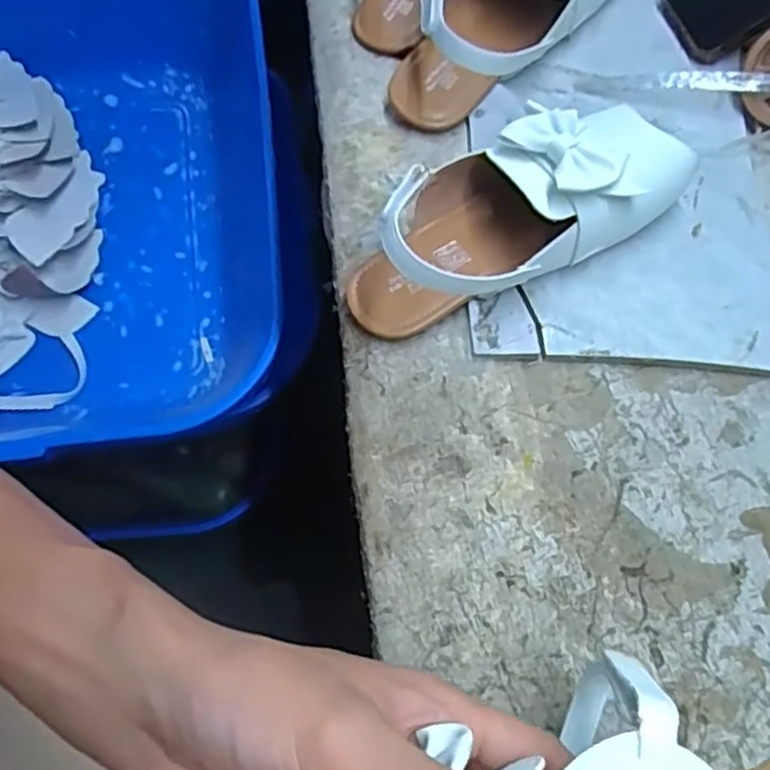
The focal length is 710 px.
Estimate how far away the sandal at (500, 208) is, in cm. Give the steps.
Opposite edges: (351, 315), (689, 146)
Actual size ≈ 21.6 cm
Size in pixels = √((689 - 351)² + (315 - 146)²) = 378 px
Depth = focal length × actual size / size in pixels = 710 × 21.6 / 378 = 40.6 cm
